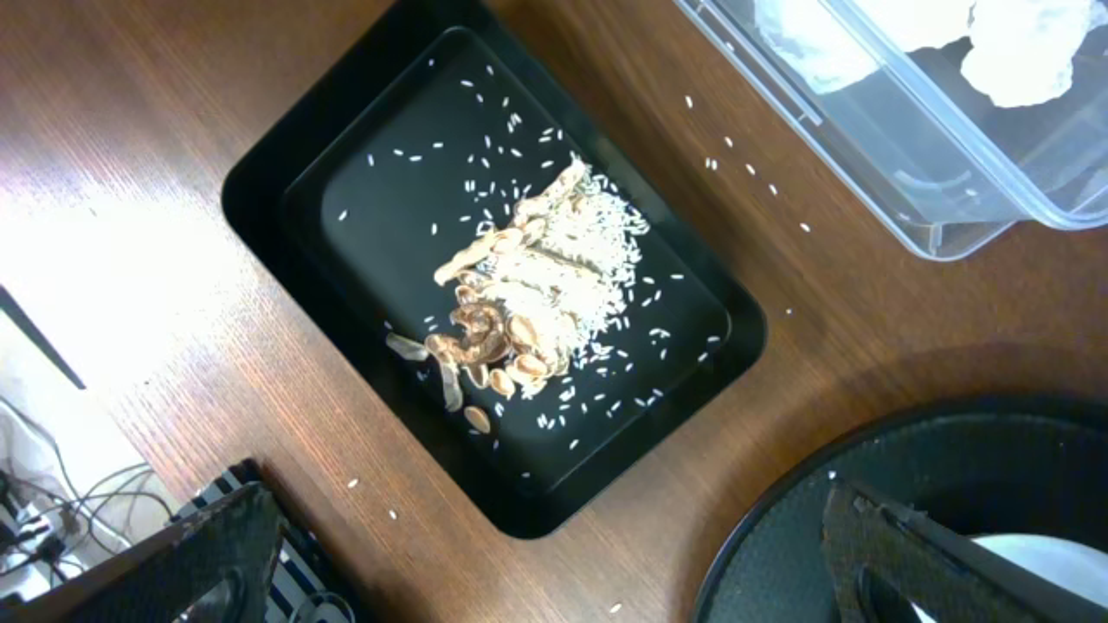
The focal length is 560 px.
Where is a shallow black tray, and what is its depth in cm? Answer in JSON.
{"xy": [333, 215], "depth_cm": 34.8}
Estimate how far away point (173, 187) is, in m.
0.359
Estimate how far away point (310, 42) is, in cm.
34.5
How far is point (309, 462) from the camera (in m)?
0.360
